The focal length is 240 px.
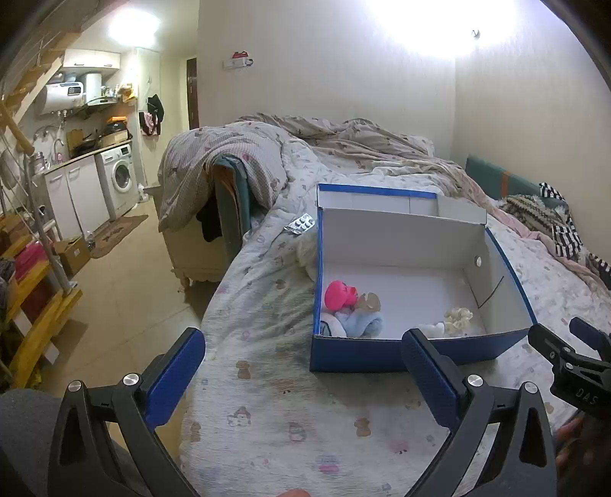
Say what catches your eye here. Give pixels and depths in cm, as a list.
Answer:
- cream scrunchie [458,315]: 30.4 cm
- pink soft toy [338,294]: 33.0 cm
- light blue cloth [363,323]: 30.5 cm
- washing machine [118,180]: 202.6 cm
- blue cardboard box [355,354]: 24.7 cm
- pill blister pack [301,224]: 67.4 cm

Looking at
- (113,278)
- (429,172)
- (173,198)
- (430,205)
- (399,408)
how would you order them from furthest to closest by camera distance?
(113,278), (429,172), (173,198), (430,205), (399,408)

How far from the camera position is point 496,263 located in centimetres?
31.9

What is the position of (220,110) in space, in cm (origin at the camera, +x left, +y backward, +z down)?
(62.9, -144.7, -113.3)

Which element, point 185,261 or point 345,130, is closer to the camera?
point 185,261

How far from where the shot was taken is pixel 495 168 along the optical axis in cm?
104.3

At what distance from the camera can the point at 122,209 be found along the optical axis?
2.15m

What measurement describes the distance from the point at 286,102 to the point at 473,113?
145.8cm

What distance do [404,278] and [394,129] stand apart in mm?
1608

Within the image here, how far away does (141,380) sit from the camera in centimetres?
6.1

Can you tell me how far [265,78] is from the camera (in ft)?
4.37

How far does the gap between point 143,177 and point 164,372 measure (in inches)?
130.25

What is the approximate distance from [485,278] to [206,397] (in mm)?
508

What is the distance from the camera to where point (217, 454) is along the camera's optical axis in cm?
18.7

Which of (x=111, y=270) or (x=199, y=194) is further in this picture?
(x=111, y=270)

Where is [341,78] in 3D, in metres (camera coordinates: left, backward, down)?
(-0.286, -1.332, -1.328)

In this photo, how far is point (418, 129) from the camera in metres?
1.51

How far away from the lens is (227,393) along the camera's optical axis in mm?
261
